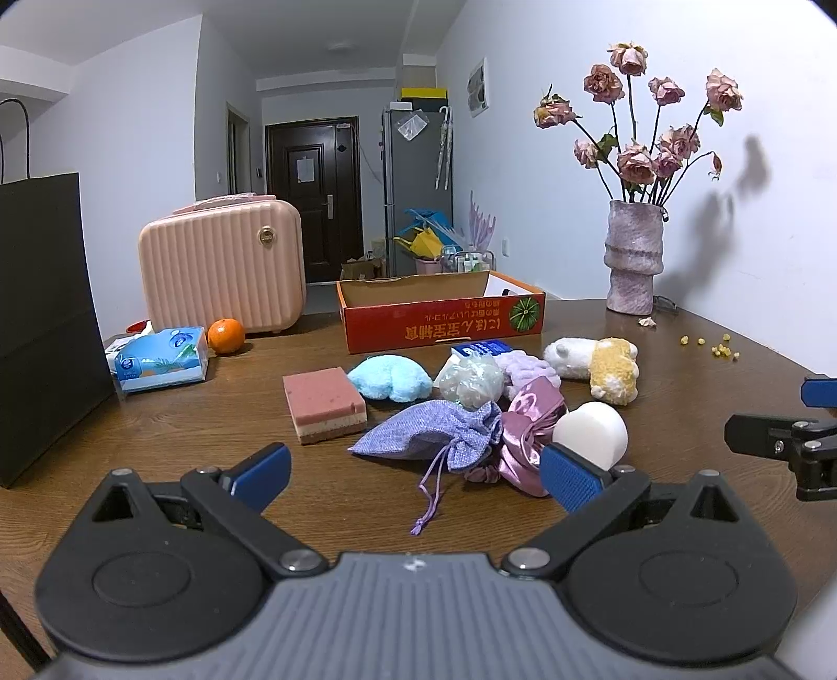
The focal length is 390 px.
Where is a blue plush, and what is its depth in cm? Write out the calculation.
Location: (390, 378)
Endpoints: (348, 373), (433, 383)
Span in pixels = √((433 - 348)² + (383 - 373)²) = 86 px
Actual span ≈ 9.4 cm
Distance = focal length · actual span / span in pixels = 390 · 9.4 / 86 = 42.6 cm
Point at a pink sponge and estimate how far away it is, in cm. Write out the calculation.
Location: (321, 404)
Endpoints: (290, 412), (359, 394)
Span in pixels = √((359 - 290)² + (412 - 394)²) = 71 px
Actual span ≈ 7.1 cm
Distance = focal length · actual span / span in pixels = 390 · 7.1 / 71 = 39.0 cm
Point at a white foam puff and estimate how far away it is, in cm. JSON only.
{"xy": [594, 432], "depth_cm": 28.1}
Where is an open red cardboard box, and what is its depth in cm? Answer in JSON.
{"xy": [443, 315], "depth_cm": 58.9}
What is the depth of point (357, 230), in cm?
476.9
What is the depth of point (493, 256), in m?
2.24
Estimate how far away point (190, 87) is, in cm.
202.6
